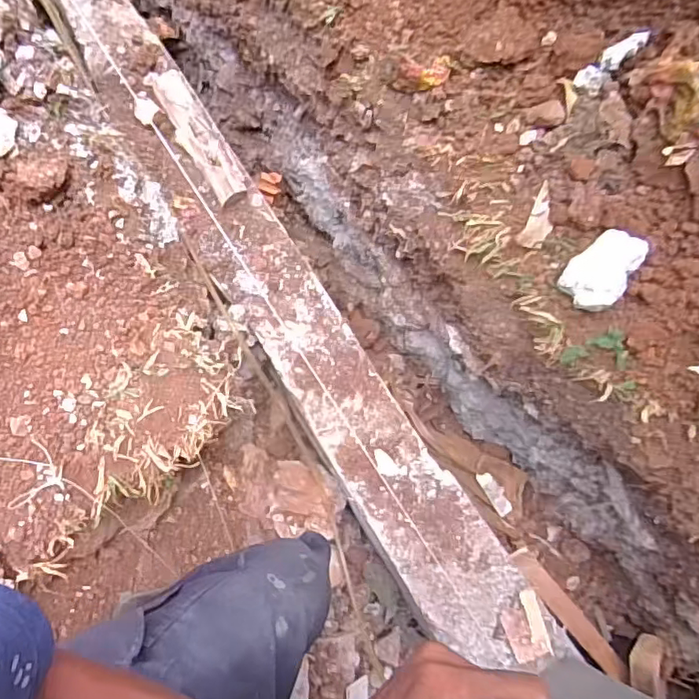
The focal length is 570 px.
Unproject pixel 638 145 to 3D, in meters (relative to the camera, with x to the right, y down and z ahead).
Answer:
(0.344, -0.252, 0.822)

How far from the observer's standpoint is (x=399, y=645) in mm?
1034

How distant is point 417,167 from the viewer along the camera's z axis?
89.0 centimetres

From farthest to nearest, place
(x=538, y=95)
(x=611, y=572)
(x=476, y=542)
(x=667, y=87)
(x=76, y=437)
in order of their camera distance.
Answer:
(x=611, y=572) → (x=476, y=542) → (x=538, y=95) → (x=667, y=87) → (x=76, y=437)

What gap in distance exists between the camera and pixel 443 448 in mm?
1179

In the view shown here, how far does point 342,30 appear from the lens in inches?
35.61

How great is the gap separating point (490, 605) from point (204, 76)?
114.3cm

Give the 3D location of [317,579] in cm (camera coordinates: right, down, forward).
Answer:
(-3.9, 23.7, 58.0)

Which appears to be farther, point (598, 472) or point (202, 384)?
point (598, 472)

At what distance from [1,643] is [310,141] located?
41.13 inches

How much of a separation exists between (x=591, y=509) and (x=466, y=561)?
0.250 metres

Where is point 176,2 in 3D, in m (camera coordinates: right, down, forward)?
(-0.360, -0.698, 1.135)

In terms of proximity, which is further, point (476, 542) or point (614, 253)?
point (476, 542)

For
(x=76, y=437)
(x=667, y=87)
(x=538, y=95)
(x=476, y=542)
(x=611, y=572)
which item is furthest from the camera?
(x=611, y=572)

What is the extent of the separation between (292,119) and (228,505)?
73.7cm

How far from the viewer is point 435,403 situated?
44.88 inches

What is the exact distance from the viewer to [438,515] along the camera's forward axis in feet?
3.180

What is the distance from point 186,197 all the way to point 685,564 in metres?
0.959

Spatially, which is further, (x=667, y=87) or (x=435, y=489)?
(x=435, y=489)

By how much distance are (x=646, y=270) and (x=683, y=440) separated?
0.710 feet

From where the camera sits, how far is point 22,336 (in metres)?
0.707

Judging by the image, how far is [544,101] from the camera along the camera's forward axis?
865mm

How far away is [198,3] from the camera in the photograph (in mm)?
1078
